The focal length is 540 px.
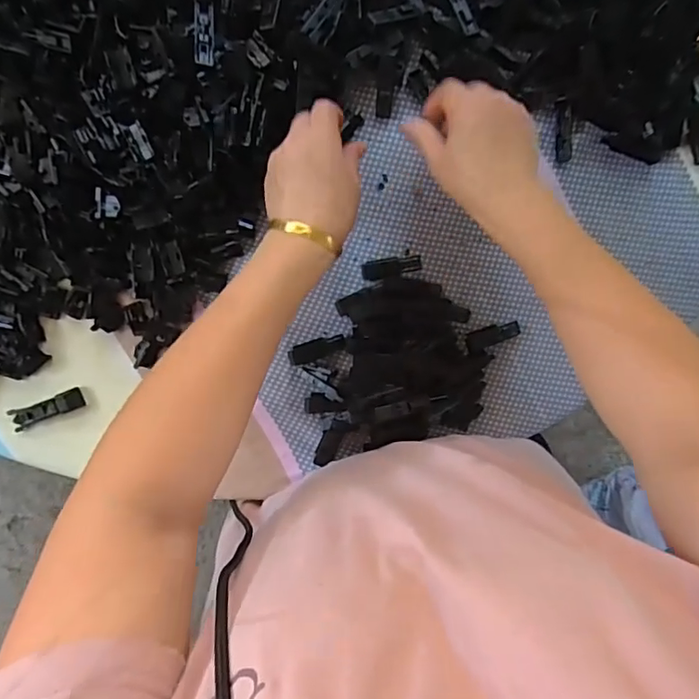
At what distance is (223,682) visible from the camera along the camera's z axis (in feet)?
0.683

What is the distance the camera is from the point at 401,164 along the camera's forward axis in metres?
0.467

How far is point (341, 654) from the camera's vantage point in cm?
20.0

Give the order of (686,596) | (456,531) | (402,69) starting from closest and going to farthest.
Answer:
1. (686,596)
2. (456,531)
3. (402,69)

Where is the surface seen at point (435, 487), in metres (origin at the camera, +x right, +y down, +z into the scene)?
(0.053, 0.085, 0.329)

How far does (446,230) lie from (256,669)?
1.221ft

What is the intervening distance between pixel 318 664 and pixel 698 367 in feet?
0.855

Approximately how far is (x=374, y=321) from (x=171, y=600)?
265 millimetres

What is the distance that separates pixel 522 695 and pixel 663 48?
46.6cm

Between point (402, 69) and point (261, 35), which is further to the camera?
point (402, 69)

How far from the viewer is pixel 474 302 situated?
0.481 metres

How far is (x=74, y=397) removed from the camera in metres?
0.483

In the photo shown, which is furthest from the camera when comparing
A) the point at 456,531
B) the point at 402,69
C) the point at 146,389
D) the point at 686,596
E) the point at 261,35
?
the point at 402,69

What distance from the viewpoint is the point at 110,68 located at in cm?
41.2

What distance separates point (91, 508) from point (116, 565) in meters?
0.031

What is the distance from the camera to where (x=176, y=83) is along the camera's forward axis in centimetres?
40.9

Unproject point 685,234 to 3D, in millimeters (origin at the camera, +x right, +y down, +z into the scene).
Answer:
(306, -105, 483)

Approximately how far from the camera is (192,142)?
16.45 inches

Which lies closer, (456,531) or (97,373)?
(456,531)

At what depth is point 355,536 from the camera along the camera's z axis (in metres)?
0.276

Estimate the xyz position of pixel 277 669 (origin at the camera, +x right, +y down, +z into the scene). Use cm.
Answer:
(-2.6, 11.7, 19.7)

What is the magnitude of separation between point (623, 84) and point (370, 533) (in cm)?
40.8
